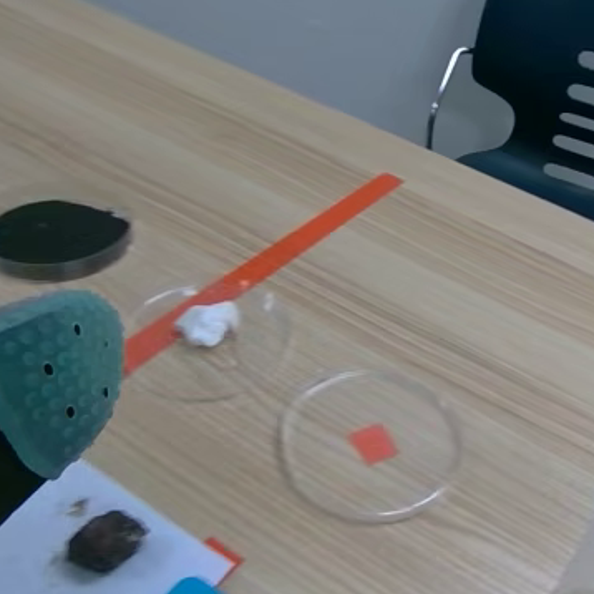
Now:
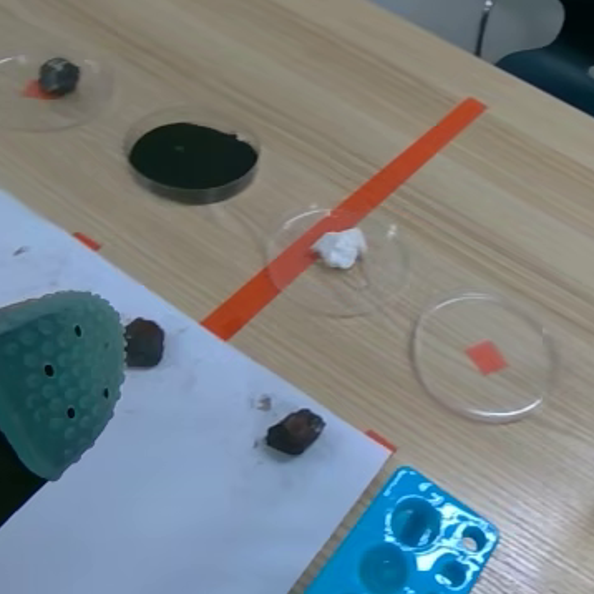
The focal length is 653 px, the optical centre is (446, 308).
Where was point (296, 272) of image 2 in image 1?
[152, 352]
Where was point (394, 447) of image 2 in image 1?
[238, 558]
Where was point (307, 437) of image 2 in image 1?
[117, 548]
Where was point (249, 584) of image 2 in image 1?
out of view
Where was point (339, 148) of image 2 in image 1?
[229, 223]
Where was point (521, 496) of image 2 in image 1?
out of view
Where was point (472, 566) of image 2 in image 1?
out of view
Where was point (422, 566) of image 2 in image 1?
out of view
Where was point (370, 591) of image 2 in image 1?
out of view
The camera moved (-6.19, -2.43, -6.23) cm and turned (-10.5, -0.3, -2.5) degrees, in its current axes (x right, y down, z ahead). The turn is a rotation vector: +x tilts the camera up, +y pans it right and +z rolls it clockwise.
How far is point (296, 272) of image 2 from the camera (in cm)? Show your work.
Same point in image 1: (152, 352)
Lens distortion: small
With the camera's turn undone = (152, 352) rotated by (10.5, 0.3, 2.5) degrees = (155, 219)
Disparity in x = 155 - 296 = -141 px
Pixels from centre = 155 - 446 = -291 px
Depth = (focal length * move right - pixels from centre * move ahead) / disparity = (653 * (-6.19) - (-291) * (-6.23)) / (-141) = (-4042.07 - 1812.93) / (-141) = -5855 / (-141) = 41.5 cm
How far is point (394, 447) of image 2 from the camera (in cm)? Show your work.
Same point in image 1: (238, 558)
Lens distortion: small
With the camera's turn undone = (238, 558) rotated by (10.5, 0.3, 2.5) degrees = (244, 420)
Disparity in x = 244 - 394 = -150 px
Pixels from centre = 244 - 446 = -202 px
Depth = (focal length * move right - pixels from centre * move ahead) / disparity = (653 * (-6.19) - (-202) * (-6.23)) / (-150) = (-4042.07 - 1258.46) / (-150) = -5300.53 / (-150) = 35.3 cm
